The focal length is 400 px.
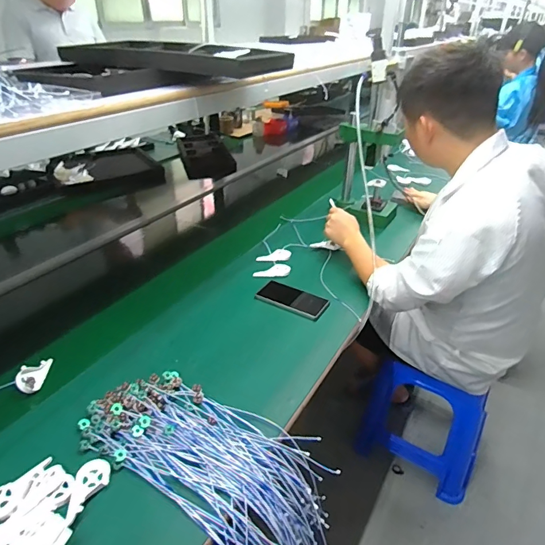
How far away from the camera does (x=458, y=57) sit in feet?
2.518

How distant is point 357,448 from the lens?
1.321 metres

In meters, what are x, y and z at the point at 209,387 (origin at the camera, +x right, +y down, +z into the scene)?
(-0.117, 0.213, 0.745)

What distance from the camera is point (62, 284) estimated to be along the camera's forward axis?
1640 mm

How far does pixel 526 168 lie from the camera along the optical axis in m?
0.808

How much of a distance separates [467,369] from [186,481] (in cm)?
77.1

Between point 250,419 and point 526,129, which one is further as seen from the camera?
point 526,129

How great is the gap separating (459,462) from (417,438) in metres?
0.308

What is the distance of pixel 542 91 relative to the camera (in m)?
2.094

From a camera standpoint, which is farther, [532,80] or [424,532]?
[532,80]

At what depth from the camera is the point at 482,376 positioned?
1.034 meters

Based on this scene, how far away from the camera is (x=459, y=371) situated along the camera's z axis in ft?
3.414

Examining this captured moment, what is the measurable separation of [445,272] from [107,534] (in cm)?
70.6

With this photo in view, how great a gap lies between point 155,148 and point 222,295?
1.369 metres

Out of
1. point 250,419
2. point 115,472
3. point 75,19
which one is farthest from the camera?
point 75,19

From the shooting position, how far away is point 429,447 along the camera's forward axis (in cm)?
150.2

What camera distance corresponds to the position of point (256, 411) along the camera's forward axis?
696 millimetres

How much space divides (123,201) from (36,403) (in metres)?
1.768

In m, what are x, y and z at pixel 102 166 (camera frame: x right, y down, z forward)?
(-0.697, -0.434, 1.649)

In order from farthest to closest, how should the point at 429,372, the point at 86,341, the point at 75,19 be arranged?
the point at 75,19 → the point at 429,372 → the point at 86,341

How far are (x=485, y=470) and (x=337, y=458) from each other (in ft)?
1.670

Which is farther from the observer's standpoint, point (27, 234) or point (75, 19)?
point (75, 19)

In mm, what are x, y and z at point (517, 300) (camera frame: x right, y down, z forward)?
(517, 59, 851)
